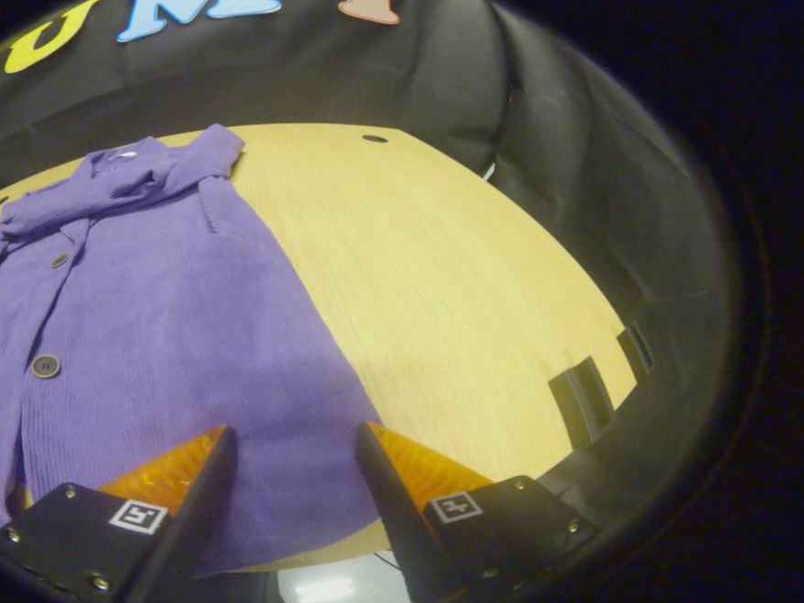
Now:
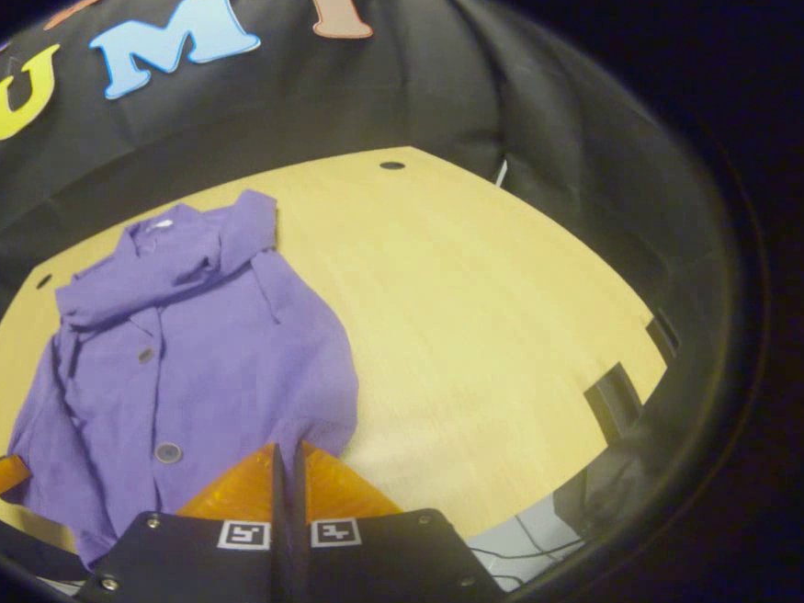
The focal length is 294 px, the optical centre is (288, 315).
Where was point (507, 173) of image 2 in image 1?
[495, 172]
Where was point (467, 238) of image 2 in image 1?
[436, 206]
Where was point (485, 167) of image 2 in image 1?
[473, 162]
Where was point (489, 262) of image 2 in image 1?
[456, 230]
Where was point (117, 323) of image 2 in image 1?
[47, 233]
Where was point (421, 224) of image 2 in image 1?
[390, 186]
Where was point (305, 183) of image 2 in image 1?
[282, 139]
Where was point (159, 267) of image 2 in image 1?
[104, 182]
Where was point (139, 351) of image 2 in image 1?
[55, 257]
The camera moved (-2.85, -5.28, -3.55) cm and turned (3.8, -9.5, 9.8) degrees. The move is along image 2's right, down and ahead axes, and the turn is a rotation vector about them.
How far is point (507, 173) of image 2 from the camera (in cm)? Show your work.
Same point in image 1: (495, 172)
Lens distortion: too large to triangulate
Estimated depth ≈ 52.6 cm
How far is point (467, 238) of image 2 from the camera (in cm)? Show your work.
Same point in image 1: (436, 206)
Lens distortion: too large to triangulate
Estimated depth ≈ 32.9 cm
